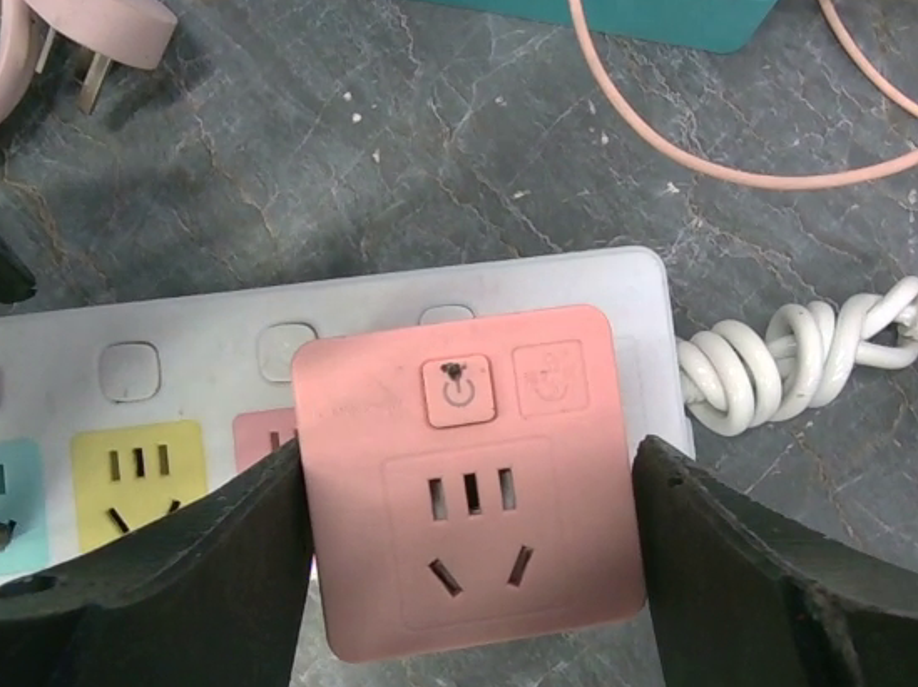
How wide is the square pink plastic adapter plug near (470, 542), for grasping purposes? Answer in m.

The square pink plastic adapter plug near (470, 542): about 0.059 m.

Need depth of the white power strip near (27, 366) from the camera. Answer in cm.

Roughly 18.6 cm.

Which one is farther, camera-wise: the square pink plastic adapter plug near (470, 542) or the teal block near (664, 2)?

That would be the teal block.

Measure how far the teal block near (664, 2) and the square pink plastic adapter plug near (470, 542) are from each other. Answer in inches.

They're about 6.6 in apart.

